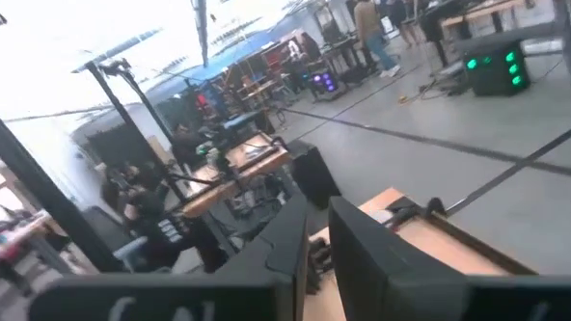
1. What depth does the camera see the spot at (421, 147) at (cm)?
Approximately 330cm
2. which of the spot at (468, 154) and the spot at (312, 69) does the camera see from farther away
The spot at (312, 69)
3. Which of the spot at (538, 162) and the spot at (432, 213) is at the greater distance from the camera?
The spot at (538, 162)
